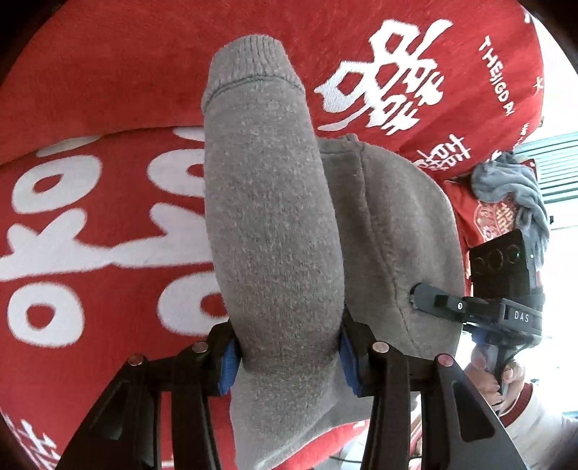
Q: Please identify which of point [466, 136] and the grey knitted sock @ [274, 216] is nearest the camera.
A: grey knitted sock @ [274, 216]
Q: Determine whether point [387, 209] is positioned farther from the camera than point [285, 337]. Return a boolean.
A: True
Q: Can you tell how far point [236, 256] is from the camera? In centimeters, please. Round it. Digits only.
A: 9
Q: What's the z-distance of point [370, 342] from the camera? In centimeters, please. Round it. Digits only.
A: 9
Q: Is the camera closer to point [430, 97] than to point [419, 271]? Return a boolean.
A: False
